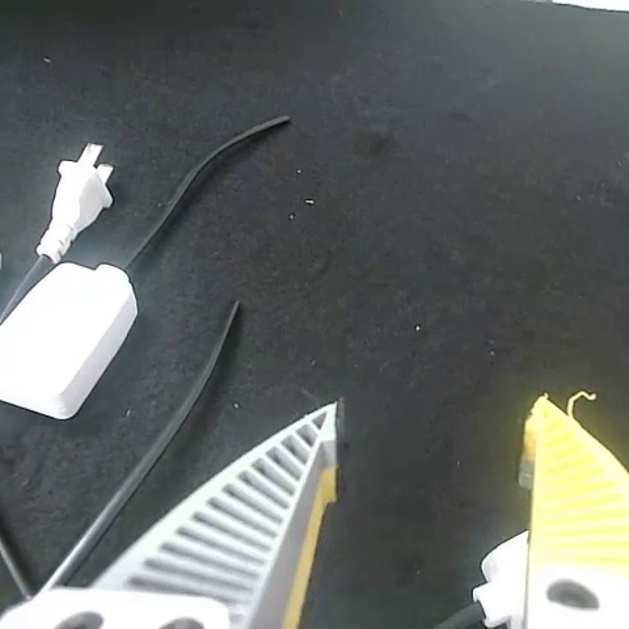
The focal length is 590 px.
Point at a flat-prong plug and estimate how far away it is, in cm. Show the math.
Position in the image: (76, 197)
Edges: (67, 250), (96, 144)
Apparent size = sqrt((96 - 67)**2 + (250 - 144)**2) = 110 px
Real size ~ 4.4 cm
Depth = focal length * real size / apparent size = 590 * 4.4 / 110 = 23.6 cm
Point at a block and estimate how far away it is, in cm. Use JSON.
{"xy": [57, 334], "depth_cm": 19.3}
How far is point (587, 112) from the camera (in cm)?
35.8
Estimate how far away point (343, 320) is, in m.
0.24
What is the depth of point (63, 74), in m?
0.29
